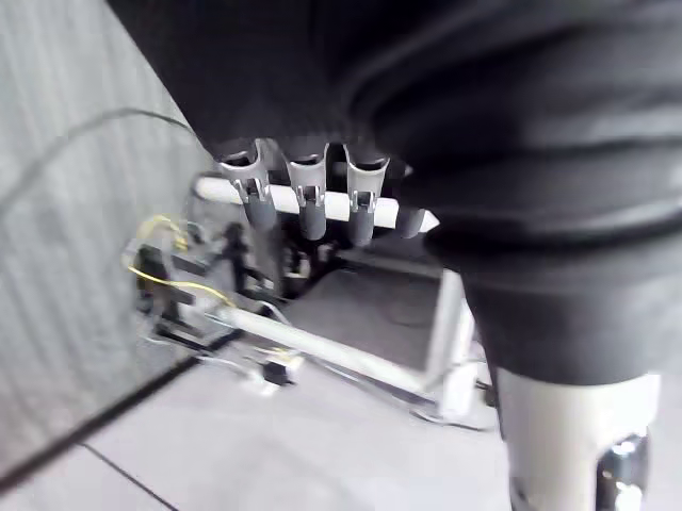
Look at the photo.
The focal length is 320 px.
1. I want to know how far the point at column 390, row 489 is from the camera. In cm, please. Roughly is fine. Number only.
58
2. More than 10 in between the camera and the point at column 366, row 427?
Yes.
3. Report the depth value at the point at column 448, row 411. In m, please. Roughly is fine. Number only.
0.68
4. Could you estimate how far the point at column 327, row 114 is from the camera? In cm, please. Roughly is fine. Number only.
7
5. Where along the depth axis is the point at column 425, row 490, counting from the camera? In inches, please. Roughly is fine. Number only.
23
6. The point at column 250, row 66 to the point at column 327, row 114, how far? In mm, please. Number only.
18
